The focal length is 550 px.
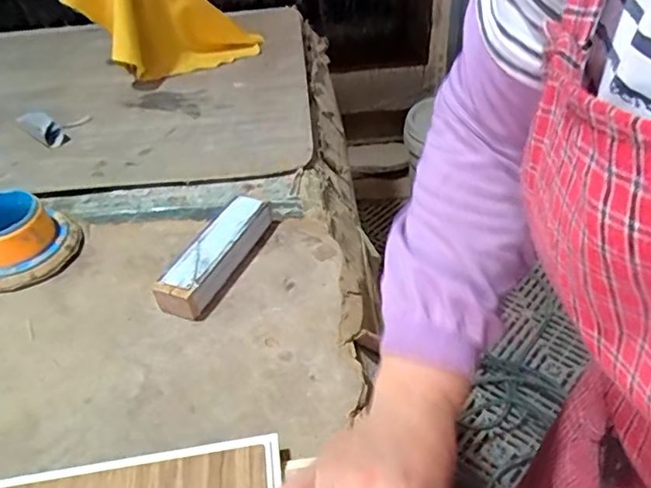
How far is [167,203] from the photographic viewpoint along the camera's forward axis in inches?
26.20

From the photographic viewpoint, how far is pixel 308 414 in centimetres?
42.2

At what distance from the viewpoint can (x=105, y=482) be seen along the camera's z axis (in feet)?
1.183

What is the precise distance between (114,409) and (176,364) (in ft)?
0.192

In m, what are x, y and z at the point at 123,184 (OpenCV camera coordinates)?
(-0.247, -0.071, 0.698)

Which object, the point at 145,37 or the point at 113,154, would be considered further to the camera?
the point at 145,37

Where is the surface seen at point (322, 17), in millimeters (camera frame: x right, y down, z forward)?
(-7, -858, 2162)

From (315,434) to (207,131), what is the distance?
0.525m

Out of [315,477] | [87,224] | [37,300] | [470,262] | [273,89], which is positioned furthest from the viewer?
[273,89]

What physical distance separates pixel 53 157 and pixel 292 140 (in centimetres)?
31.0

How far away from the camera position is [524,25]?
27.9 centimetres

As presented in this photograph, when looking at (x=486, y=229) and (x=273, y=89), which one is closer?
(x=486, y=229)

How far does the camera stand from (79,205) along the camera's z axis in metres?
0.668

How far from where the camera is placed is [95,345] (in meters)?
0.486

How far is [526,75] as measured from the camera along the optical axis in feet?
0.943

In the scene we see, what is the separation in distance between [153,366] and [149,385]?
19 mm

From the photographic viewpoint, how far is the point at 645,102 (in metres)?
0.172

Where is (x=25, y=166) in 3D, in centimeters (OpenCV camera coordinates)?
(-37.9, -9.6, 73.1)

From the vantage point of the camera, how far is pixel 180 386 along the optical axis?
446 millimetres

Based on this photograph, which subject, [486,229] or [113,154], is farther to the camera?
[113,154]

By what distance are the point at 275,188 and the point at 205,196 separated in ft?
0.274

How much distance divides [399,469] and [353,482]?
2.6 cm

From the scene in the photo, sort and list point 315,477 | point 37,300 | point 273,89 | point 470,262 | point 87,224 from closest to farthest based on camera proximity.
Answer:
point 315,477, point 470,262, point 37,300, point 87,224, point 273,89
